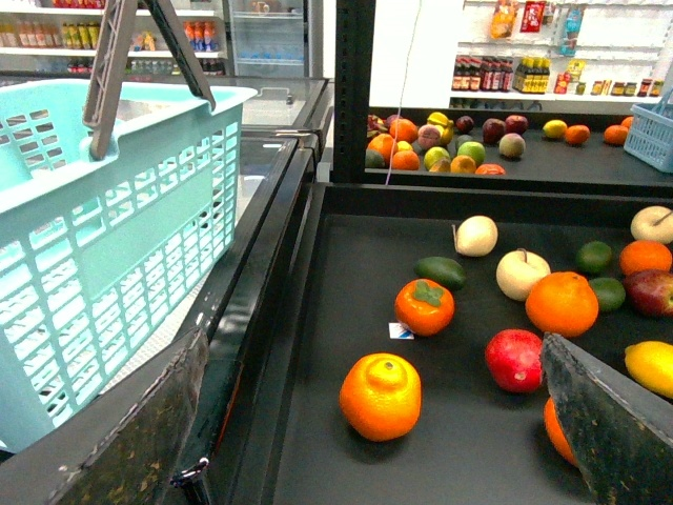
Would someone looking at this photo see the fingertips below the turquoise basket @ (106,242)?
yes
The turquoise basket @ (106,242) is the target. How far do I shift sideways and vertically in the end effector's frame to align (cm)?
left 16.7 centimeters, down 6.6 centimeters
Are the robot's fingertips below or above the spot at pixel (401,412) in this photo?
above
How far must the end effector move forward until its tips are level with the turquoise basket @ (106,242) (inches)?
about 7.0 inches
